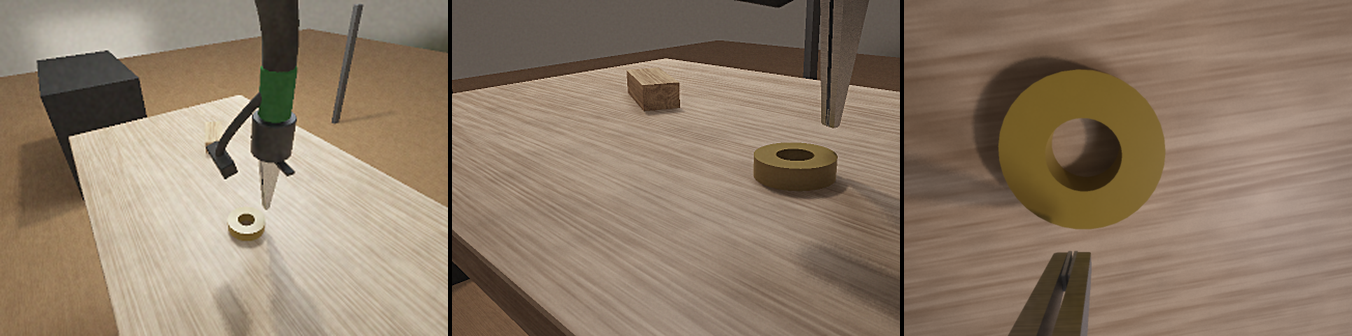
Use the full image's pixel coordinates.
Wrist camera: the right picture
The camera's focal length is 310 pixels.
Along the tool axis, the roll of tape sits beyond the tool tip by 0.019 meters.
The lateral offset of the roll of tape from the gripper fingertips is 0.005 meters left.
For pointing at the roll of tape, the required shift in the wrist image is up.
